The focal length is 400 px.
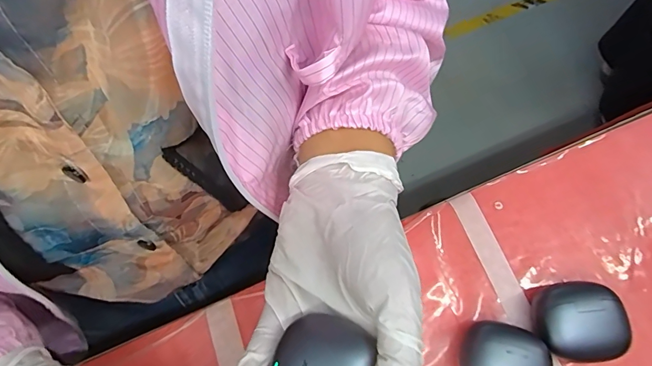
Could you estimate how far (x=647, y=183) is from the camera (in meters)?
0.344

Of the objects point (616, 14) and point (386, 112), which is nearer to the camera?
point (386, 112)

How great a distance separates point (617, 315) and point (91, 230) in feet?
1.069

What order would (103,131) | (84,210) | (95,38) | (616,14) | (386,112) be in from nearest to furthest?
1. (95,38)
2. (103,131)
3. (84,210)
4. (386,112)
5. (616,14)

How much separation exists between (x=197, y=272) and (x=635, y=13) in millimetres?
1465

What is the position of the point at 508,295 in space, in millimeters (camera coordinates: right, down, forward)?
(133, 82, 304)

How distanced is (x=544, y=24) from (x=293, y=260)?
1.601 metres

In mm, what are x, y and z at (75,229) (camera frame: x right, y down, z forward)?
(-125, 23, 195)

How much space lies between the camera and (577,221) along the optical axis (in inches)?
12.86

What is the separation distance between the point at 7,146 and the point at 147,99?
6.3 centimetres

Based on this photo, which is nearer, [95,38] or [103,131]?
[95,38]

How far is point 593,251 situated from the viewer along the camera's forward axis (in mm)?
321

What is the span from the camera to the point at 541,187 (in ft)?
1.104

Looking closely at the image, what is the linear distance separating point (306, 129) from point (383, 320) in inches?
4.54

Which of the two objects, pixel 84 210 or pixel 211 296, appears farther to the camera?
pixel 211 296

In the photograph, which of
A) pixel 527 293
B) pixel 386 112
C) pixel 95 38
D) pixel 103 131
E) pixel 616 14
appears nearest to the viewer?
pixel 95 38

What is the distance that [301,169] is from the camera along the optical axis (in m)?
0.225

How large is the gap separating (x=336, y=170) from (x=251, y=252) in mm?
200

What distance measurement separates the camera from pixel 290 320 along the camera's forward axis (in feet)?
0.692

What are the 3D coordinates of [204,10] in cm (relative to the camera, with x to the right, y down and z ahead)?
(-3.6, -5.1, 11.7)

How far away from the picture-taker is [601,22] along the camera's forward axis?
1.319 meters

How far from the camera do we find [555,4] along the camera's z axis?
4.730 ft

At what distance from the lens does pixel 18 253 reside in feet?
0.635
